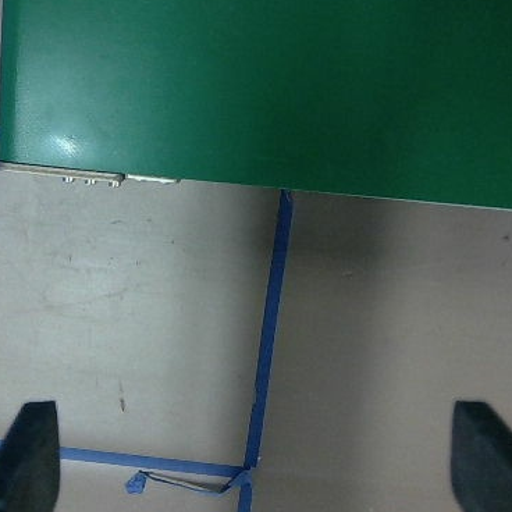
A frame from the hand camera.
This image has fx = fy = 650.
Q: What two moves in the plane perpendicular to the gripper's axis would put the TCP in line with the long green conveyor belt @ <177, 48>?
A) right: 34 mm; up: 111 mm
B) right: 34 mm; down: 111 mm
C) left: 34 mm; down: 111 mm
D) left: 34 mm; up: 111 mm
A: D)
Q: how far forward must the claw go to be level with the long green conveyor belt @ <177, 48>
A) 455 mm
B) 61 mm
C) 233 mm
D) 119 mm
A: C)
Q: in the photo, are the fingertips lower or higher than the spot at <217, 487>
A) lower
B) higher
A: B)
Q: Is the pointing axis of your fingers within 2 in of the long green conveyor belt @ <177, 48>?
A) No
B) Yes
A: A)
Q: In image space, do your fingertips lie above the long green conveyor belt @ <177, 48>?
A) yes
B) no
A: B)
